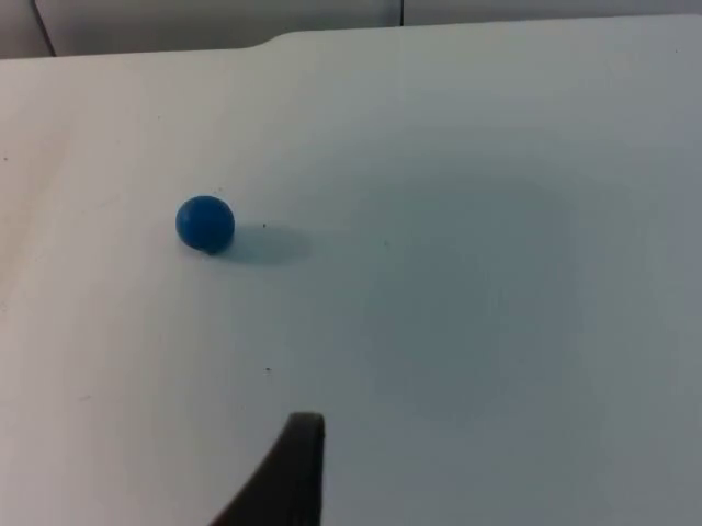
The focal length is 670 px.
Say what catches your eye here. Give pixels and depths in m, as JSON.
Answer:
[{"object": "ball", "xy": [206, 225], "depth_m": 0.490}]

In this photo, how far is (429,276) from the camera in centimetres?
49.7

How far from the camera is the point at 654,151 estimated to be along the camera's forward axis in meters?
0.59

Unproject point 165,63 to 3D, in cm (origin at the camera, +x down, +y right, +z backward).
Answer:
(-23.1, -19.4, -70.9)

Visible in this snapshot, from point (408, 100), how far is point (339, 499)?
0.41 meters

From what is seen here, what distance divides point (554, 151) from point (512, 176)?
0.05m

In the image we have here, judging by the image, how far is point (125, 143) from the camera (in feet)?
2.02

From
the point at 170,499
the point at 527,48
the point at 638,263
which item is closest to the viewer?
the point at 170,499

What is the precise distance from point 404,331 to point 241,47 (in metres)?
0.49

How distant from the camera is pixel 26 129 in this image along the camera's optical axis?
2.080 ft

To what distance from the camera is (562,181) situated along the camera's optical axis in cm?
56.6

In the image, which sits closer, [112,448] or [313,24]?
[112,448]

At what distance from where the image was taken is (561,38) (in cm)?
71.9

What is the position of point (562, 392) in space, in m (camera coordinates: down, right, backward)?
(0.070, 0.135, -0.428)

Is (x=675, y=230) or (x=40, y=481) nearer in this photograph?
(x=40, y=481)

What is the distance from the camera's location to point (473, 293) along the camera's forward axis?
0.49 m

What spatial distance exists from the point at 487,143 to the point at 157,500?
1.332 feet

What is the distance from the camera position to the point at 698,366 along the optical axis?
43.7 cm
